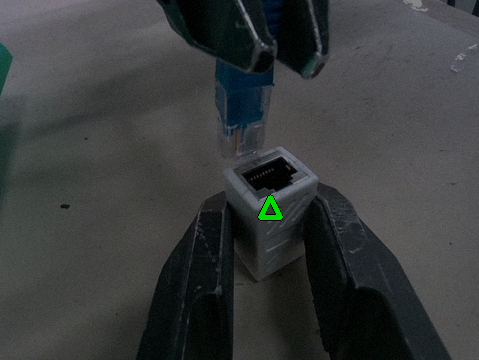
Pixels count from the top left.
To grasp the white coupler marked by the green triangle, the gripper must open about one inch.
